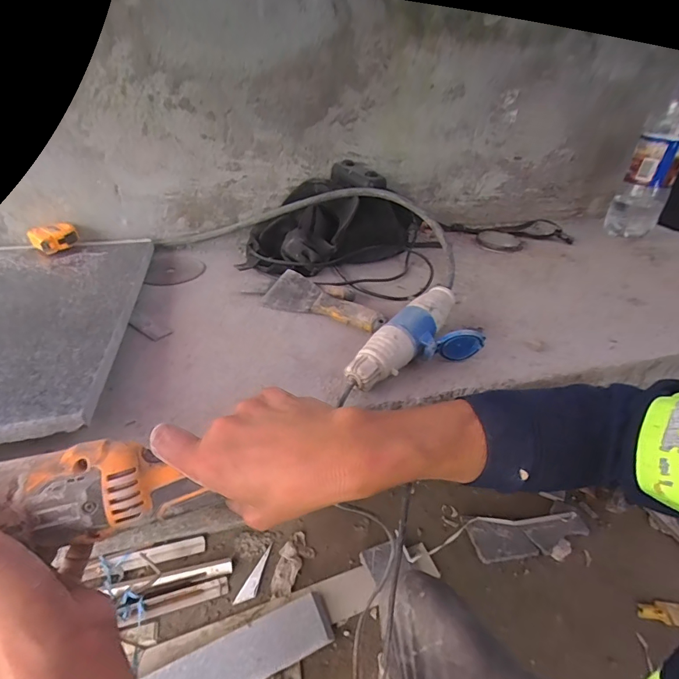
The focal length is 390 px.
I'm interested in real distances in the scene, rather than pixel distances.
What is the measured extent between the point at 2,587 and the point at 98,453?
82mm

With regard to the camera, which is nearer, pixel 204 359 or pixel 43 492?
pixel 43 492

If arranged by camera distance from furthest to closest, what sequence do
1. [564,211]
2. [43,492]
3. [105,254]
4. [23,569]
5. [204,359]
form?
[564,211]
[105,254]
[204,359]
[43,492]
[23,569]

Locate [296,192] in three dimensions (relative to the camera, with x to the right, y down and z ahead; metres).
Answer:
(-0.076, -0.262, 0.700)

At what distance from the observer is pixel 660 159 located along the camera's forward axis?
737 millimetres

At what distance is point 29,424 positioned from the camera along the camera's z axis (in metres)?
0.308

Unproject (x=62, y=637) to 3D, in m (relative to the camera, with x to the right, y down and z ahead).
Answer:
(-0.152, 0.163, 0.214)

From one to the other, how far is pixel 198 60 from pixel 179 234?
27.1 cm

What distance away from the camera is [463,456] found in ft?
0.917

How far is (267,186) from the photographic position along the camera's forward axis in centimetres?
70.5

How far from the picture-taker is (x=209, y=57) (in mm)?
569

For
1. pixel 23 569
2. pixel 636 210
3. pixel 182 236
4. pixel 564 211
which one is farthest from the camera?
pixel 564 211

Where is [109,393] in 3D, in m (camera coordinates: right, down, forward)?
(-0.233, 0.054, 0.397)

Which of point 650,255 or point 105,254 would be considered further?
point 650,255

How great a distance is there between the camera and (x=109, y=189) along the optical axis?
63.2 centimetres

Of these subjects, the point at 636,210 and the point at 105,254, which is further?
the point at 636,210

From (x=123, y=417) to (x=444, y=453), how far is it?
292 millimetres

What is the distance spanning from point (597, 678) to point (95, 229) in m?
1.309

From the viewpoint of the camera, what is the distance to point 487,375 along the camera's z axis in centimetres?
44.5

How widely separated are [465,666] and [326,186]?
733mm

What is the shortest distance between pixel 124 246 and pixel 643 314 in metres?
0.810

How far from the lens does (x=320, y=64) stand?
0.615m

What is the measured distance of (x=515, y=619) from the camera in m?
0.900
